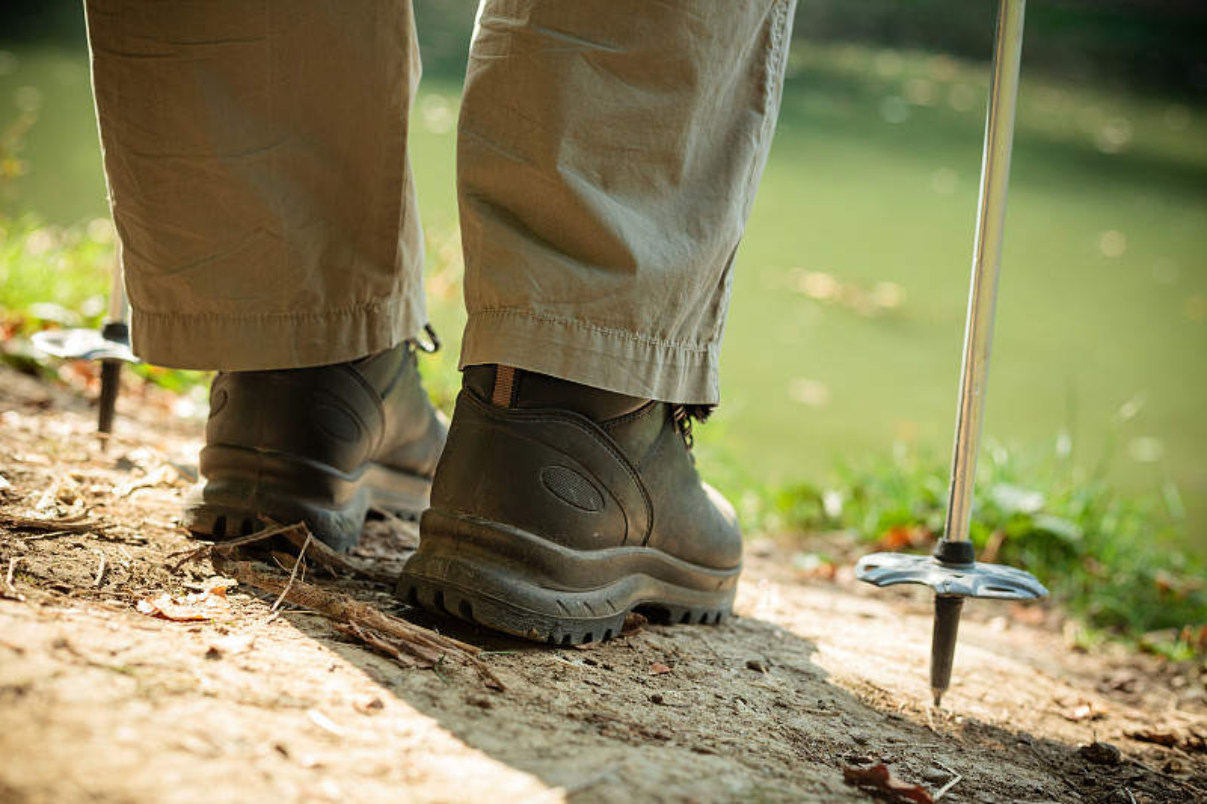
Q1. The muddy boot at pixel (569,515) — depth?
A1. Approx. 1.118 metres

Q2. When you look at this photo, can you tell me which of the two, the rubber outsole at pixel (552,583) or the trekking pole at pixel (98,347), is positioned farther away from the camera that took it?
A2. The trekking pole

Q3. So how far away from us is the trouser hem at pixel (275,335) in this picture?
A3. Approx. 1.209 metres

Q4. does the camera sit more than 1.6 metres from the point at (400,61)
A4. No

Q5. Estimate how far from the lens the point at (136,17) is.
A5. Approx. 1.122 metres

Q6. How far off is the point at (540,385) from whoever took this picture?
A6. Approx. 1.109 metres

Q7. Checking: how far is the point at (136,160) from my camera right now?
A7. Approx. 1.161 metres

